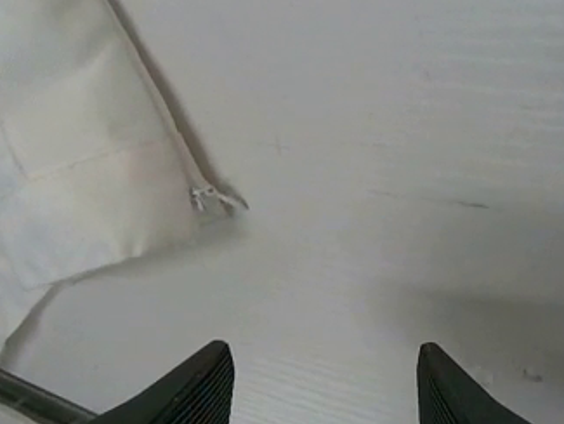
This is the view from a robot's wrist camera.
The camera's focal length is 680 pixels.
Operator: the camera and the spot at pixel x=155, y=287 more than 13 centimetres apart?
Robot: yes
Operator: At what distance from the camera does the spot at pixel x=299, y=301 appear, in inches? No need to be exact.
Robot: The depth is 9 inches.
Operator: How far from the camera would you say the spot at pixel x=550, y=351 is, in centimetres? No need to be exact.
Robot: Estimated at 17 centimetres.
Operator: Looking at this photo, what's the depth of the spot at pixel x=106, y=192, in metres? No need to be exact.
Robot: Around 0.23 metres.
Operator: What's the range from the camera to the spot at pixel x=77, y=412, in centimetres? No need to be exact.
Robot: It's 38 centimetres away.
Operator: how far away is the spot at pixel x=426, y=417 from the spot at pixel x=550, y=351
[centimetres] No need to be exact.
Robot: Around 6 centimetres, point to point.
